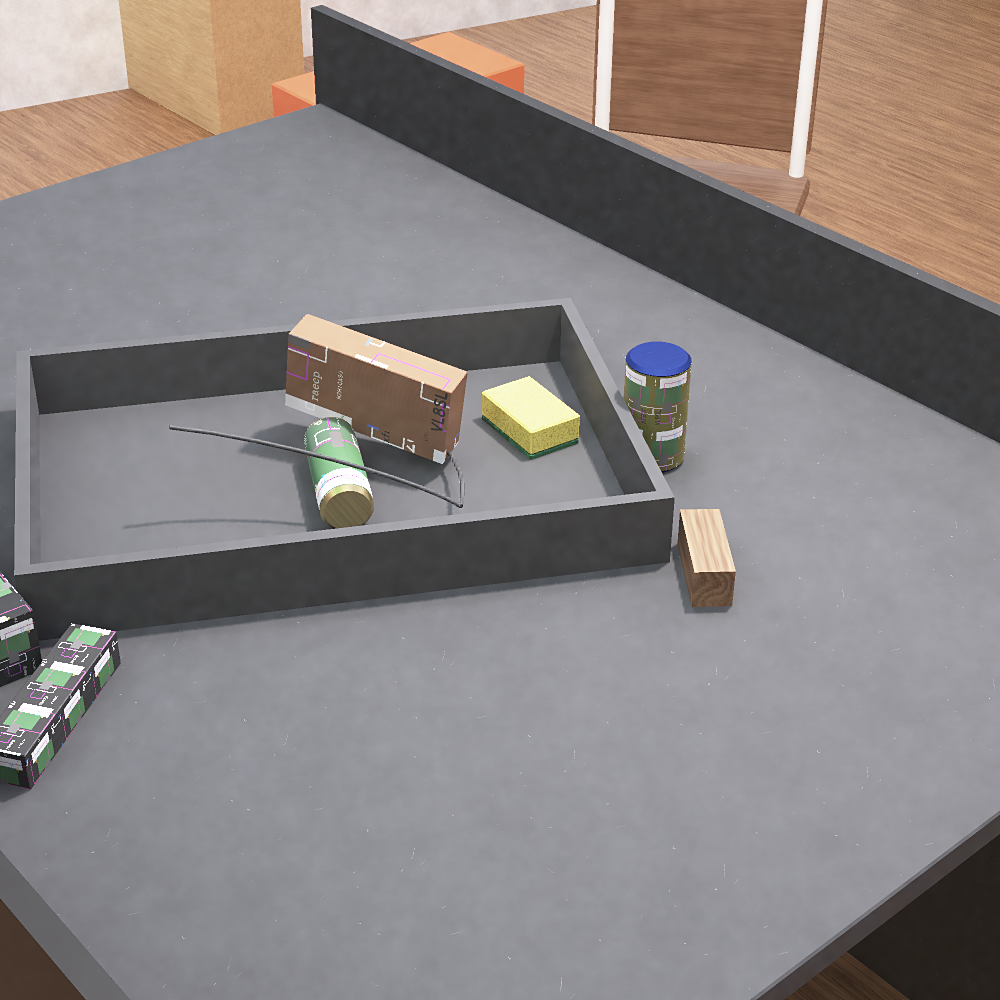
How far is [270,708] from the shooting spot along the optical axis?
1.541 meters

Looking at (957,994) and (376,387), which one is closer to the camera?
(376,387)

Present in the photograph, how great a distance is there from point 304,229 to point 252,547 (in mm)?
798

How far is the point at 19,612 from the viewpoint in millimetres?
1539

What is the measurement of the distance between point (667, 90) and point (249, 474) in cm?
181.5

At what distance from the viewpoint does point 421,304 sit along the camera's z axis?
2.140 metres

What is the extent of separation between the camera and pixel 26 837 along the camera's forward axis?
4.635 feet

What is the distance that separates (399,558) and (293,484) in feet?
0.712

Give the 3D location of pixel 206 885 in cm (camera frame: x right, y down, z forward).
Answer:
(-22.4, 29.4, 137.2)

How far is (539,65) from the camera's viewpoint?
510.6cm

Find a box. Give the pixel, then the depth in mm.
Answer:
[375, 387], 1797 mm

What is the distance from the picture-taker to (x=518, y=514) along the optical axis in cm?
165.1

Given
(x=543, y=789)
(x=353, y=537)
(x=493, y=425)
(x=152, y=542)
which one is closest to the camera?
(x=543, y=789)

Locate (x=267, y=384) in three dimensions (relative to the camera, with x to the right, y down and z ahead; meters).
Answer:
(-0.254, -0.126, 1.962)

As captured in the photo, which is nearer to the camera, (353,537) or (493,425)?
(353,537)

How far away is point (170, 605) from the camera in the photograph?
5.324ft

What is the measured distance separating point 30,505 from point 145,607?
154 mm

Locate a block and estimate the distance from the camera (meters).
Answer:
[706, 558], 1.656 meters

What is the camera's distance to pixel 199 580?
1.614 meters
